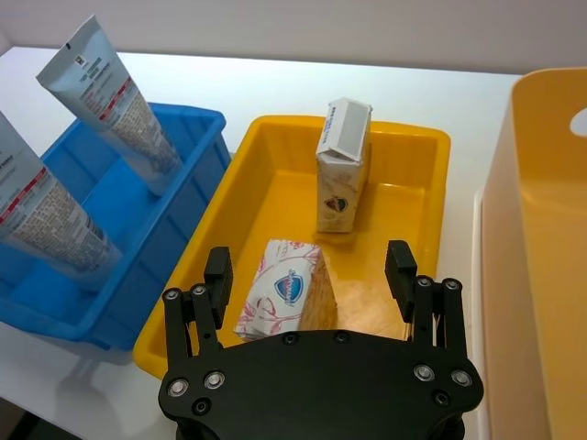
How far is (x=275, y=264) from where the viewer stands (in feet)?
0.694

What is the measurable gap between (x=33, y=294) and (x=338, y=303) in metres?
0.306

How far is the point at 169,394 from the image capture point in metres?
0.108

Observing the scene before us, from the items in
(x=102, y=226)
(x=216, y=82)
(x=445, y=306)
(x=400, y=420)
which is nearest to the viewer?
(x=400, y=420)

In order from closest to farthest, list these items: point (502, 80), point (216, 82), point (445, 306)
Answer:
point (445, 306)
point (502, 80)
point (216, 82)

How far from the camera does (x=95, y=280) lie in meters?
0.327

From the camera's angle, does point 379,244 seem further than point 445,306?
Yes

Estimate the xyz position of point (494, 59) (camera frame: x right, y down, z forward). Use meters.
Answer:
(0.241, -0.193, 0.431)

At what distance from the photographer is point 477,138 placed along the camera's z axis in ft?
1.285

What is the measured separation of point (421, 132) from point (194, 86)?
35.9 cm

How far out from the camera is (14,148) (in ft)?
0.802

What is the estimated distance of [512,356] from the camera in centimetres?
19.4

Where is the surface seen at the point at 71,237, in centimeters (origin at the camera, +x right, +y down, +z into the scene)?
(-18.0, 1.5, 29.0)

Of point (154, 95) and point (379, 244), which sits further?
point (154, 95)

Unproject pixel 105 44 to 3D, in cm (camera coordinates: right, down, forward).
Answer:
(-15.6, -14.4, 29.3)

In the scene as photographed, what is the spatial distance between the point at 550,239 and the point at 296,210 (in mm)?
227

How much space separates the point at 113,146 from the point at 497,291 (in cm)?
34.0

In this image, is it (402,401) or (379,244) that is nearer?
(402,401)

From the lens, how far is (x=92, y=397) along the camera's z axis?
0.296 meters

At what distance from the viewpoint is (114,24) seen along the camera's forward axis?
1.874ft

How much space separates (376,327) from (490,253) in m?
0.104

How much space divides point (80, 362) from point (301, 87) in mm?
402

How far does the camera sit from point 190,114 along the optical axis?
37.2 cm
